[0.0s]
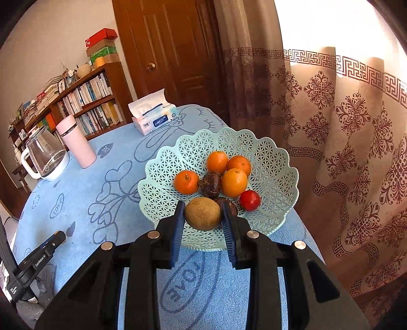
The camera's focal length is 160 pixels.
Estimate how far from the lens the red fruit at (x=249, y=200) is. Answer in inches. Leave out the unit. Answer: 7.6
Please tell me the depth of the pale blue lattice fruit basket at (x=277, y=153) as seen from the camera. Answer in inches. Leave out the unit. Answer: 8.6
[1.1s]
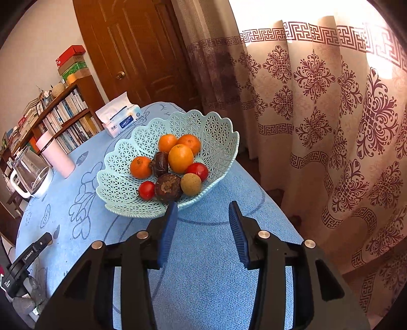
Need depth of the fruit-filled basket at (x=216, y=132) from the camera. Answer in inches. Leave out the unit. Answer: 9.6
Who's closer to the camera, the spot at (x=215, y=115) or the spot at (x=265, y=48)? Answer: spot at (x=215, y=115)
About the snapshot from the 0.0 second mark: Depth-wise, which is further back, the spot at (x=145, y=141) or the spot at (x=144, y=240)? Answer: spot at (x=145, y=141)
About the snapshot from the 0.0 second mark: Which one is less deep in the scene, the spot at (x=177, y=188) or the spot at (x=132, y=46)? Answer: spot at (x=177, y=188)
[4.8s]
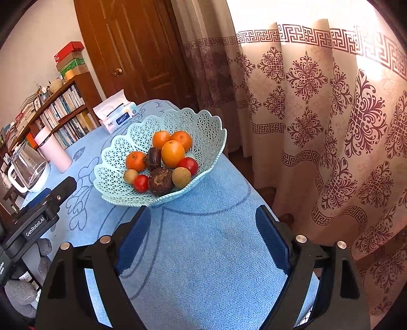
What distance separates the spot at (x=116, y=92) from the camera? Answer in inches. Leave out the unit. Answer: 43.1
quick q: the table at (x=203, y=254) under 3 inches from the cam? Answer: No.
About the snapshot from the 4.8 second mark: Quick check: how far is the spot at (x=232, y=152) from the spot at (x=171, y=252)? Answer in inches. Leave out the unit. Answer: 42.7
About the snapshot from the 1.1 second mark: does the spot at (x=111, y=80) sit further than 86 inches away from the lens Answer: No.
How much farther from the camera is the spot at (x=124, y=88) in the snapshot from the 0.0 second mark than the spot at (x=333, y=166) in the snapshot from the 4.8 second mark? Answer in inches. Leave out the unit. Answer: 30.9
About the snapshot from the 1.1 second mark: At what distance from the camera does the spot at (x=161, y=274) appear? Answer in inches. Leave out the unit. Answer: 5.2
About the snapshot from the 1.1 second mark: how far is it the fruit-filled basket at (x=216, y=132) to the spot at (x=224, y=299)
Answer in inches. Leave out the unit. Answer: 8.9
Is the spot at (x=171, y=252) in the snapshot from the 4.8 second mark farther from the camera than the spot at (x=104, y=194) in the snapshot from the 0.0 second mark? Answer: No.
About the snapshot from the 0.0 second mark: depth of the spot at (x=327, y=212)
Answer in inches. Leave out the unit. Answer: 17.7
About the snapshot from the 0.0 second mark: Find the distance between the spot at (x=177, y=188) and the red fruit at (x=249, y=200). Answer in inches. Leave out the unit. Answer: 4.1
